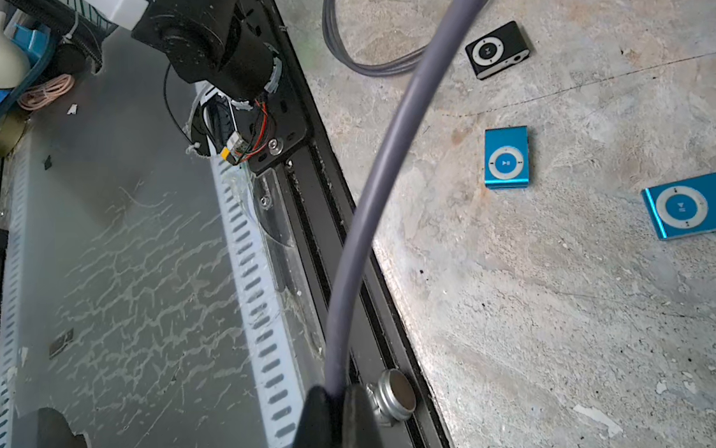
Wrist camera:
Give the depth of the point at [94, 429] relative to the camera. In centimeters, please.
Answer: From where the picture was taken, the point at [94, 429] is about 41 centimeters away.
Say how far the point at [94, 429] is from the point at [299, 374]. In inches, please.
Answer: The real-world distance between the point at [94, 429] and the point at [299, 374] is approximately 9 inches.
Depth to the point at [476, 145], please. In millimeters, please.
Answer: The point at [476, 145] has a depth from the camera of 321 millimeters.
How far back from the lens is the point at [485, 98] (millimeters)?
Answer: The point at [485, 98] lies at roughly 326 millimeters from the camera.
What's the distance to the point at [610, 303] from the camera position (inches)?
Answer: In camera coordinates, the point at [610, 303] has a depth of 10 inches.
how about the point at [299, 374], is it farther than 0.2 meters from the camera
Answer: Yes
